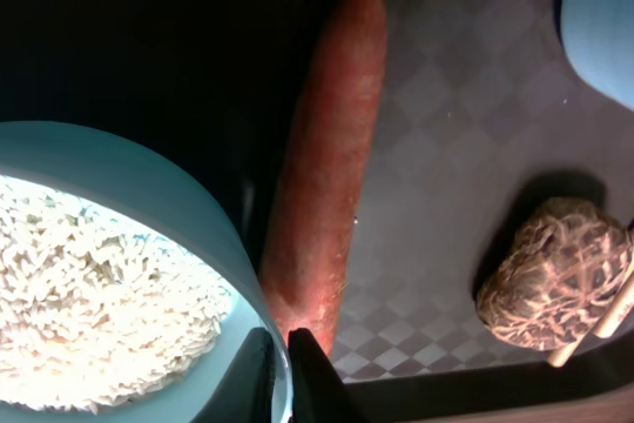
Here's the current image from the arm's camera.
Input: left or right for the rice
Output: left
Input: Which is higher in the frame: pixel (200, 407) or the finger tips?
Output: the finger tips
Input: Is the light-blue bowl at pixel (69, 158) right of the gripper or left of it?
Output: left
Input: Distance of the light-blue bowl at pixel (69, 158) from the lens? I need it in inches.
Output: 3.0
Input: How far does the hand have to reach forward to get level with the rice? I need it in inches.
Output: 0.6
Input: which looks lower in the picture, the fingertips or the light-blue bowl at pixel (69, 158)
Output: the fingertips
